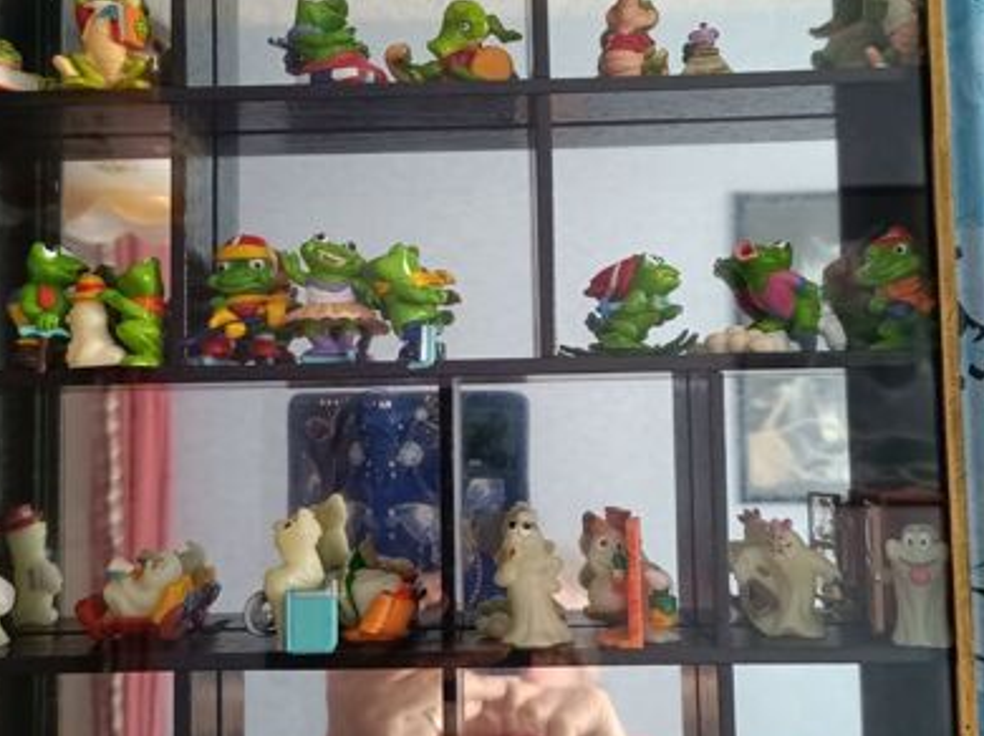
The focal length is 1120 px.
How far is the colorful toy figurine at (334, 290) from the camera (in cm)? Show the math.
Opposite edges: (321, 234), (321, 360)
Real size ≈ 3.9 cm
Size in pixels = 360 − 234 = 126 px
Depth = focal length × real size ÷ size in pixels = 1120 × 3.9 ÷ 126 = 34.7 cm
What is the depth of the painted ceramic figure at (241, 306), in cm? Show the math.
Opposite edges: (247, 234), (247, 363)
Real size ≈ 3.9 cm
Size in pixels = 363 − 234 = 129 px
Depth = focal length × real size ÷ size in pixels = 1120 × 3.9 ÷ 129 = 33.9 cm
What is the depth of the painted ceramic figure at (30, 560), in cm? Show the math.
Opposite edges: (28, 504), (40, 630)
Real size ≈ 4.5 cm
Size in pixels = √((40 − 28)² + (630 − 504)²) = 127 px
Depth = focal length × real size ÷ size in pixels = 1120 × 4.5 ÷ 127 = 39.7 cm
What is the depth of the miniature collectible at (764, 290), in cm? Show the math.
Opposite edges: (704, 341), (820, 341)
Real size ≈ 3.5 cm
Size in pixels = 820 − 704 = 116 px
Depth = focal length × real size ÷ size in pixels = 1120 × 3.5 ÷ 116 = 33.8 cm
